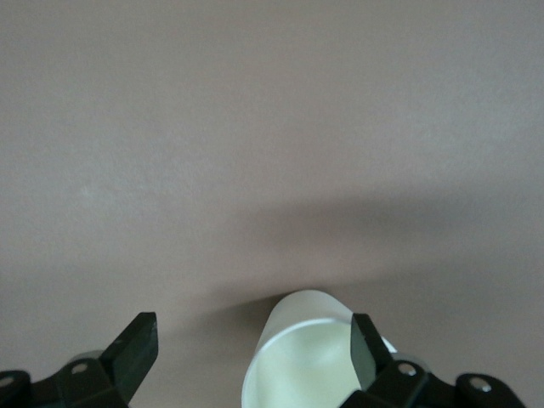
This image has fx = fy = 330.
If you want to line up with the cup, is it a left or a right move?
Right

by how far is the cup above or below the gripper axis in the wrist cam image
Down by 51 mm

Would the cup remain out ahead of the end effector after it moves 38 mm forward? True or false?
True

